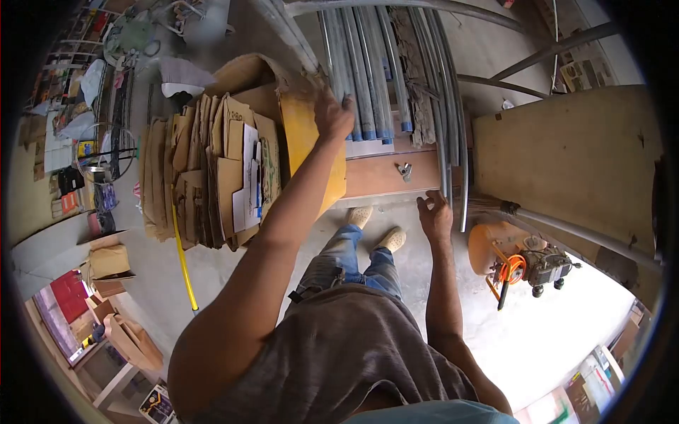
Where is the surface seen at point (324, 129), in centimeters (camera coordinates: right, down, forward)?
(-3.2, -17.8, 44.9)

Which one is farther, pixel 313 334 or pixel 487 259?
pixel 487 259

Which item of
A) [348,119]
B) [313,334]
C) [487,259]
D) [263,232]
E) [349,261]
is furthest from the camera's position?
[487,259]

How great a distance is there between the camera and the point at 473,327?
150.5 cm

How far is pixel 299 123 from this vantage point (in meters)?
0.656

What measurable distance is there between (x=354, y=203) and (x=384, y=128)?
0.723 m

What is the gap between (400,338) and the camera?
26.7cm

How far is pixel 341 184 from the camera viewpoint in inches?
41.32

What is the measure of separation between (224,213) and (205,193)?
106 mm

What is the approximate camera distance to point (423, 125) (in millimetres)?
585

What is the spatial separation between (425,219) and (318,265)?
0.365 metres

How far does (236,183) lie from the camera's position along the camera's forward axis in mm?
420

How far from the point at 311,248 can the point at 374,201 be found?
563 millimetres

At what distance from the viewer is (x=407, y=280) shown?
4.852 ft

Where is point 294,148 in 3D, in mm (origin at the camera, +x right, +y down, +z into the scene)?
(-140, -196, 654)

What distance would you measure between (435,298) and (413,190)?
78.4cm

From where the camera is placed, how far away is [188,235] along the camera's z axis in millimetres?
443

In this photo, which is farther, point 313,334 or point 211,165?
point 211,165

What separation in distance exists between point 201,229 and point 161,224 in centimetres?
16.4

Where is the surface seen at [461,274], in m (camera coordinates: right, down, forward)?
(0.925, 0.477, 1.399)

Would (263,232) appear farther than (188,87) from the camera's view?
No

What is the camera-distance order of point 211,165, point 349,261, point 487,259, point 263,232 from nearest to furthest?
point 263,232, point 211,165, point 349,261, point 487,259

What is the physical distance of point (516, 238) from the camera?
2.976 feet
